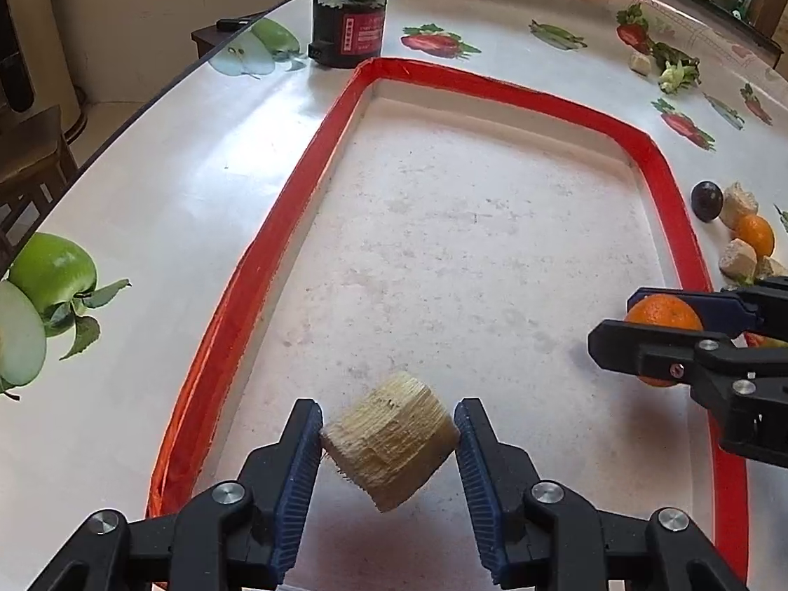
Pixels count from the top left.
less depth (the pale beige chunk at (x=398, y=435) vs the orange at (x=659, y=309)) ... The pale beige chunk.
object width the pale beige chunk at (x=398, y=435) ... 1.2 inches.
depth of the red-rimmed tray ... 5.3 inches.
